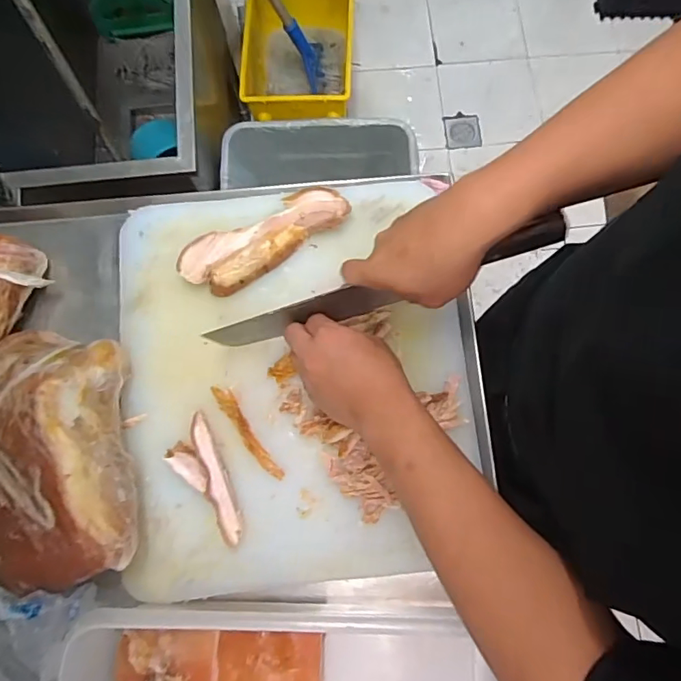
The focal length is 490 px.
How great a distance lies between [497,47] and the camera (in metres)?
1.499

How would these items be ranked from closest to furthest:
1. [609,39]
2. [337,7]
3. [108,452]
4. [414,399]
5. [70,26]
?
[414,399] < [108,452] < [70,26] < [337,7] < [609,39]

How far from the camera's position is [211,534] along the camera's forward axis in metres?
0.478

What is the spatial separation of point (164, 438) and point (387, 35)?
1518 mm

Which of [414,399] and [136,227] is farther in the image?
[136,227]

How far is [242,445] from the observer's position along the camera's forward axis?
1.633ft

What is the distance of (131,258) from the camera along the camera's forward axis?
53.7cm

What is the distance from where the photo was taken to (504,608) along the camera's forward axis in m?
0.284

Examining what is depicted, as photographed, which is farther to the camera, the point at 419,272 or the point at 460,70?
the point at 460,70

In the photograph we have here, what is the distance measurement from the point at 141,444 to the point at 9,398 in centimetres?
11.4

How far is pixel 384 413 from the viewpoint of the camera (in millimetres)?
388

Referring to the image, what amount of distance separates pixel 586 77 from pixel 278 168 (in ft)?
3.494

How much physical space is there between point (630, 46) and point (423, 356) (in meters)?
1.583

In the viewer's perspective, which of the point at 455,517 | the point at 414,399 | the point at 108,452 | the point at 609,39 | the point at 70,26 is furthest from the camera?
the point at 609,39

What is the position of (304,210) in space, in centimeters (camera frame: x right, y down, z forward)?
(-3.7, -13.6, 51.9)

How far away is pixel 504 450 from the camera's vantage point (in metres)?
0.455

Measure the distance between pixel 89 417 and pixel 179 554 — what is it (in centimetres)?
15.2

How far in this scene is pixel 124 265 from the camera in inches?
21.11

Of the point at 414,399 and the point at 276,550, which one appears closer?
the point at 414,399

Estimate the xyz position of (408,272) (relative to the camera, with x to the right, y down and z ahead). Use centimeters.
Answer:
(5.2, -5.1, 36.3)

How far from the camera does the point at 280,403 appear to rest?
50.0cm

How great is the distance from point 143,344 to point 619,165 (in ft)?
1.454

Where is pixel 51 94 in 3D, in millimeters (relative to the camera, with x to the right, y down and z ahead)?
(-532, -457, 945)
